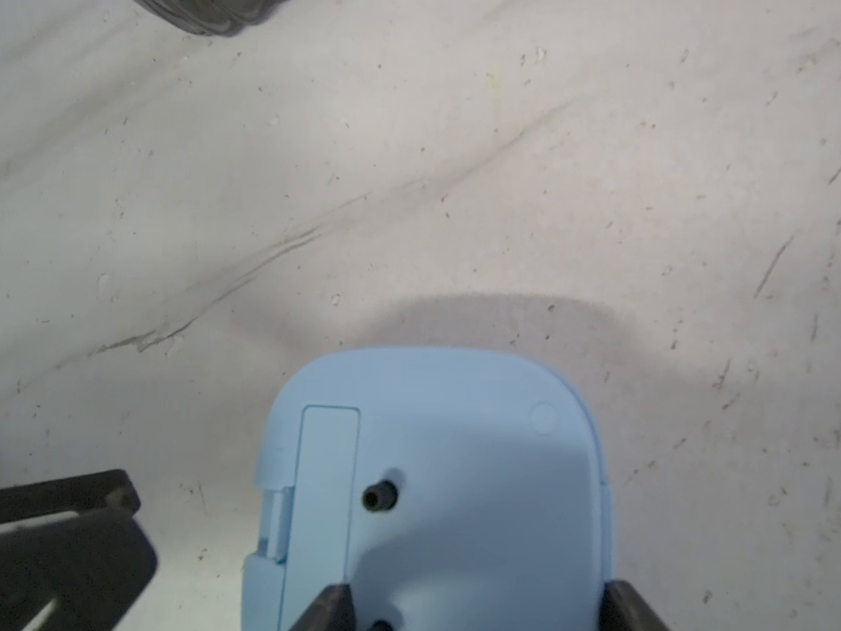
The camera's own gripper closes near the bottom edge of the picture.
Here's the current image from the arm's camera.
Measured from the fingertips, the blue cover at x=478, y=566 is 0.012 m away.
